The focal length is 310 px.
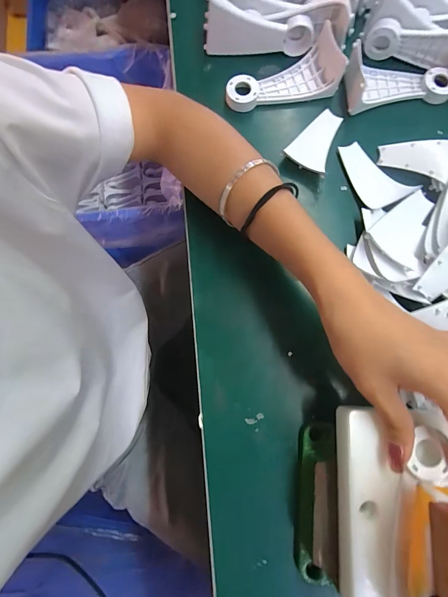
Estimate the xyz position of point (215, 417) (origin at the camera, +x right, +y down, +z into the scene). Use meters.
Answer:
(-0.008, 0.106, 0.276)

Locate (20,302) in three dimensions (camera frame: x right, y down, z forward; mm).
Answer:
(-163, 3, 248)

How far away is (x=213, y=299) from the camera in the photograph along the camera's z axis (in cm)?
30.0

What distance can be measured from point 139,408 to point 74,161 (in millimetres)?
377

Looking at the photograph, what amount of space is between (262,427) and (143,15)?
1.381 metres

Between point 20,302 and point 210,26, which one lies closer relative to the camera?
point 20,302

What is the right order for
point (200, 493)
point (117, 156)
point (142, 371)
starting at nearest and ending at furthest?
1. point (117, 156)
2. point (142, 371)
3. point (200, 493)

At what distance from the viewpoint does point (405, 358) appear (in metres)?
0.186

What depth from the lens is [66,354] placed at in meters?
0.289

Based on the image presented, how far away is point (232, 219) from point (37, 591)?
0.658 meters

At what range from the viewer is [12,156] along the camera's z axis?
0.202 metres

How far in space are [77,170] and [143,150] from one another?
2.23 inches

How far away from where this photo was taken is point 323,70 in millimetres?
334

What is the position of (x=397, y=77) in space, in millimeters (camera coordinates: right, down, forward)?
(188, -239, 335)

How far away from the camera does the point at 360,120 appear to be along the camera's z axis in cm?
33.0

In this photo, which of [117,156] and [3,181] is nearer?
[3,181]

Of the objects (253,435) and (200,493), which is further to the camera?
(200,493)

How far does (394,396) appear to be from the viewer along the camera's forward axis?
0.645 feet

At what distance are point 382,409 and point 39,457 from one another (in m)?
0.266

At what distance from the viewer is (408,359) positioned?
0.185m

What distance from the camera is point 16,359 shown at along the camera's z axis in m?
0.249

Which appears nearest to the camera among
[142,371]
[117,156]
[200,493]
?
[117,156]

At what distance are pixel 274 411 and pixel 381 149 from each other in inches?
11.24
